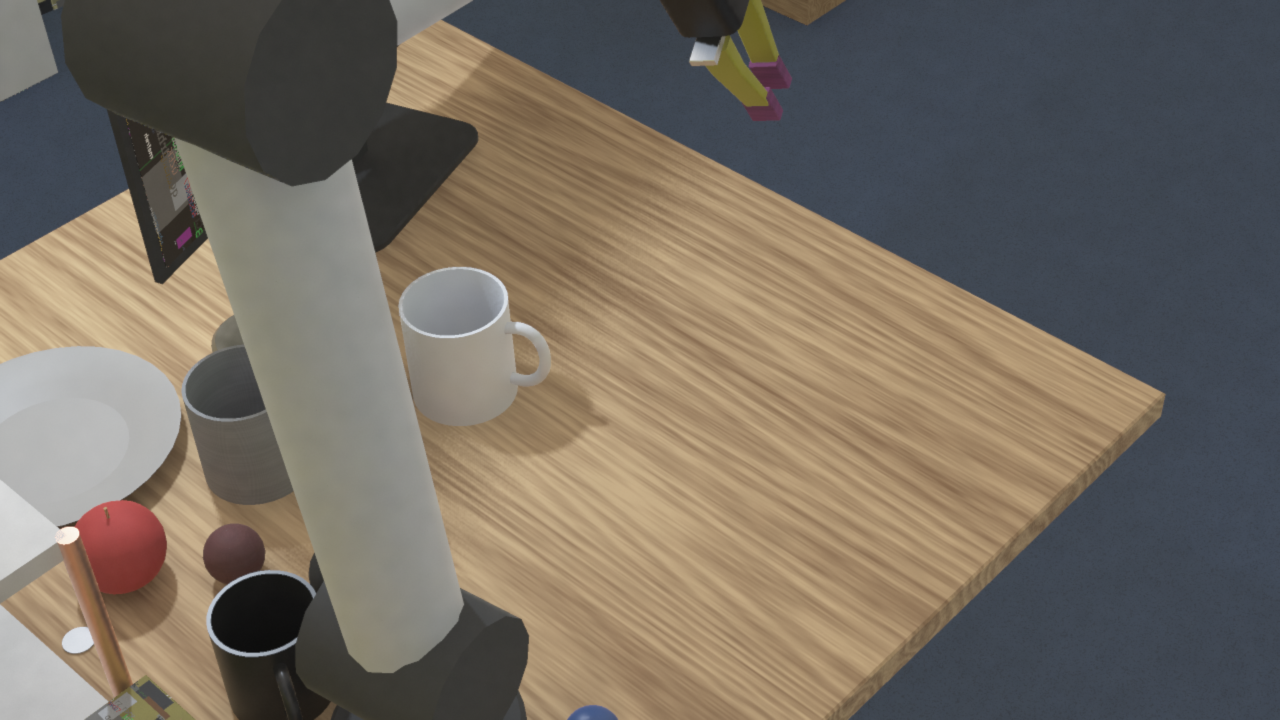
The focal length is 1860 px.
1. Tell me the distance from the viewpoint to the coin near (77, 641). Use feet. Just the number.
4.6
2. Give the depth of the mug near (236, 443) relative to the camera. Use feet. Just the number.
4.8
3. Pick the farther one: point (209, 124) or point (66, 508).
point (66, 508)
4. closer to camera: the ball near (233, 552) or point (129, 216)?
ball near (233, 552)
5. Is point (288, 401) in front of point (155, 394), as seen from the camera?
Yep
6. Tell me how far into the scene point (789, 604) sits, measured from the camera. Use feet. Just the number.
4.6
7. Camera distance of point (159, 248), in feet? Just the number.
5.1
